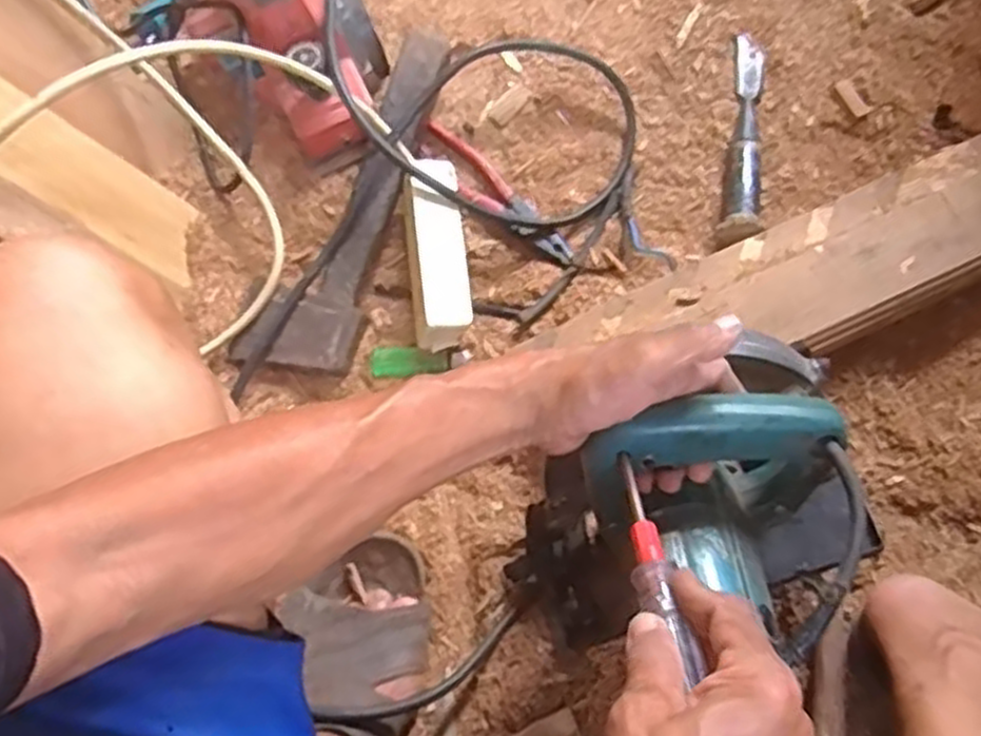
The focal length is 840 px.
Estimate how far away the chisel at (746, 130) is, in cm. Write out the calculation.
Endpoints: (742, 34), (738, 242)
Physical size ~ 19.4 cm
Apparent size = sqrt((742 - 738)**2 + (242 - 34)**2) = 208 px
Distance from the camera = focal length * physical size / apparent size = 840 * 19.4 / 208 = 78.3 cm
